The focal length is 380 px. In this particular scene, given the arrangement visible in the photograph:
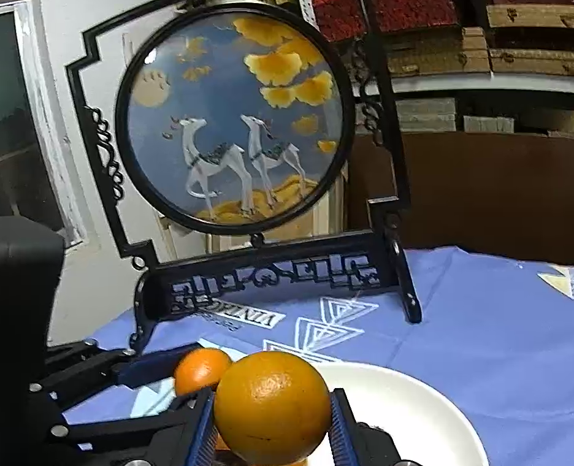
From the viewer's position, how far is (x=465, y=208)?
1.045 metres

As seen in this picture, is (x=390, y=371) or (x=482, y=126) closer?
(x=390, y=371)

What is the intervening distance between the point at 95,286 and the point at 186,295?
0.974 m

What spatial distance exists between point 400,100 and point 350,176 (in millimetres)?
311

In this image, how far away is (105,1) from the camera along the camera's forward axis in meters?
1.226

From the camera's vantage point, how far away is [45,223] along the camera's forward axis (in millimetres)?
1244

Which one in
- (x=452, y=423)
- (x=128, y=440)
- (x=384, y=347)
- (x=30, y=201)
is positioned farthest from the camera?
(x=30, y=201)

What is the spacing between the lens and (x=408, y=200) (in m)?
0.460

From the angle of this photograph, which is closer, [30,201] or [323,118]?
[323,118]

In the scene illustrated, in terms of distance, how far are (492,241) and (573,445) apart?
904 millimetres

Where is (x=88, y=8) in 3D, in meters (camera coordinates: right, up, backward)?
(-0.761, 0.949, -1.170)

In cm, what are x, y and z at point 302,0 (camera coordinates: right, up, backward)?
(5.4, 77.0, -107.0)

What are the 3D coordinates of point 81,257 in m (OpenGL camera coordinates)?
(-0.765, -0.067, -1.268)

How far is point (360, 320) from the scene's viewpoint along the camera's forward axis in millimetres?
457

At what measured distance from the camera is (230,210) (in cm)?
48.6

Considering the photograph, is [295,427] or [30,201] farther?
[30,201]

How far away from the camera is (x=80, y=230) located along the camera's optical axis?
4.322 ft

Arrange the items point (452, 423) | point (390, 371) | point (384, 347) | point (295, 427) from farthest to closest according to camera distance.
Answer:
1. point (384, 347)
2. point (390, 371)
3. point (452, 423)
4. point (295, 427)

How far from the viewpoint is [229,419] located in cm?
9.7

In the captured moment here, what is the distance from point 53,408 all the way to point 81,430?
18 mm

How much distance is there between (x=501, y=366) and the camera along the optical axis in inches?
12.47

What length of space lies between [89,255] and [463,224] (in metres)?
1.300

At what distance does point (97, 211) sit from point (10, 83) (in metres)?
0.651
